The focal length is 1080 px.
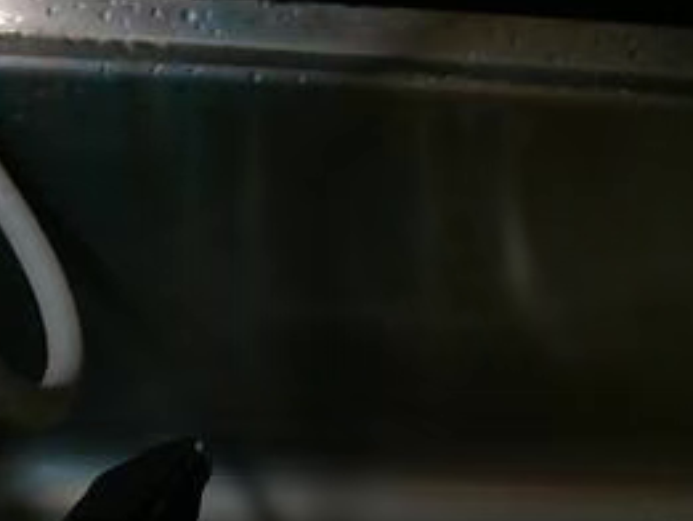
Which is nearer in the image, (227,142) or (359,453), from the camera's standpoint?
(227,142)

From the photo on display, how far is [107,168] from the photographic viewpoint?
1.256 ft

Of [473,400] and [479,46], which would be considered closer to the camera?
[479,46]

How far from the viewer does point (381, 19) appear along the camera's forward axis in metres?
0.379

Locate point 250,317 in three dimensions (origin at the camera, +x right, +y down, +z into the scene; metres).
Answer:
(-0.037, 0.022, 0.416)

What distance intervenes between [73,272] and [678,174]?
0.227 metres

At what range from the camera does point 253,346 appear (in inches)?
16.67

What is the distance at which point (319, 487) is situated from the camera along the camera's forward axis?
0.454 metres

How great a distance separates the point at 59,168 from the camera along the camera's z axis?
38.2 centimetres

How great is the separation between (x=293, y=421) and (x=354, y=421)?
2.5cm

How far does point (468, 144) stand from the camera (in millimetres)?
382

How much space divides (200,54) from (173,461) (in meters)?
0.286

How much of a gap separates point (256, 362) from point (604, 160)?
0.512ft

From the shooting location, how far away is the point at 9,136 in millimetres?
376

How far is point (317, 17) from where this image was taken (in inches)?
14.88

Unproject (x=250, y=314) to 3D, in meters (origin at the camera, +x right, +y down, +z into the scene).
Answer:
(-0.037, 0.021, 0.415)

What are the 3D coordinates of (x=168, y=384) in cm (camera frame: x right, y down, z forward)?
(-7.2, 5.0, 43.1)

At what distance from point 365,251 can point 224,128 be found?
7.0 centimetres

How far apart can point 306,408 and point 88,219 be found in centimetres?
11.8

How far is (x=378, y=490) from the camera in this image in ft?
1.498

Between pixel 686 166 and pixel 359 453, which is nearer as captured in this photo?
pixel 686 166
